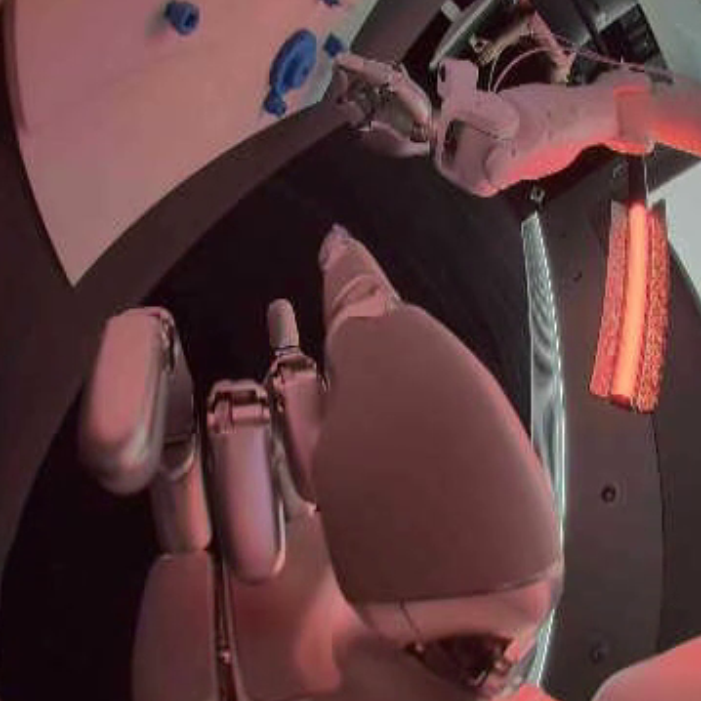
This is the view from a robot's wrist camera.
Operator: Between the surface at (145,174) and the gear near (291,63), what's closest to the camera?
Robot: the surface at (145,174)
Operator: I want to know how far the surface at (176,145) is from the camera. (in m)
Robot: 0.159 m
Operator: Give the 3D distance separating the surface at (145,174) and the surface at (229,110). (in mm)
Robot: 90 mm
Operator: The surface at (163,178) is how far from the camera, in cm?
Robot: 16.9 cm
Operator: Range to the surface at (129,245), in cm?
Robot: 18.7 cm
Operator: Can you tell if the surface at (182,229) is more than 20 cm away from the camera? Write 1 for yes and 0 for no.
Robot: 1
